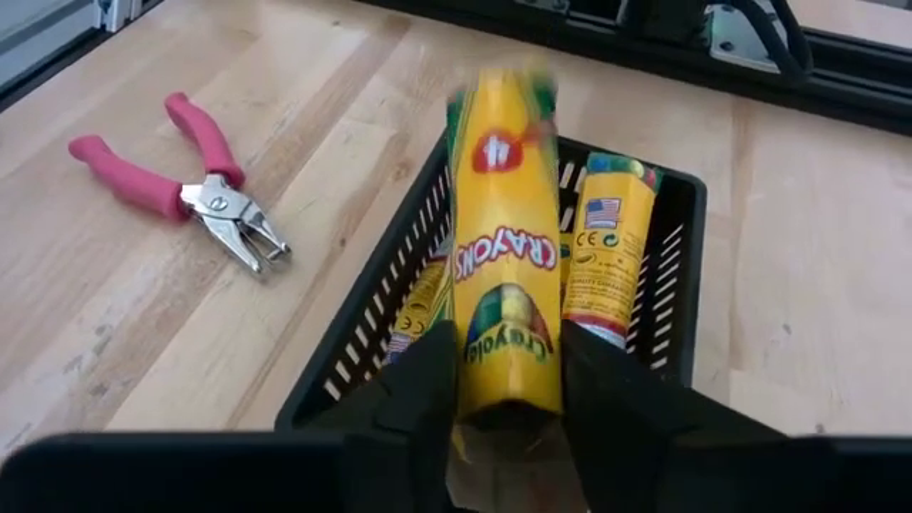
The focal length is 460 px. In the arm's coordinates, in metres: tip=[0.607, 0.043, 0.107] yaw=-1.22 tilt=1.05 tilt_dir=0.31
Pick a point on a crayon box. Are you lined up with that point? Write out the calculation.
Crayon box: at (498, 257)
Going straight down, the gripper lands at: (502, 336)
Gap right in the image ≈ -0.003 m
Gap up in the image ≈ 0.011 m
Image right, in the arm's axes = (cos(yaw), sin(yaw)) = (cos(-1.22), sin(-1.22)) = (0.344, -0.939)
Image up, in the arm's axes = (-sin(yaw), cos(yaw)) = (0.939, 0.344)
Move = gap right × image right + gap up × image up = -0.003 × (0.344, -0.939) + 0.011 × (0.939, 0.344) = (0.009, 0.007) m
Target = tip + move = (0.607, 0.043) + (0.009, 0.007) = (0.616, 0.050) m
Distance to move = √(0.009² + 0.007²) = 0.011 m
Lined up (within 0.02 m)? 0.011 < 0.02, so yes
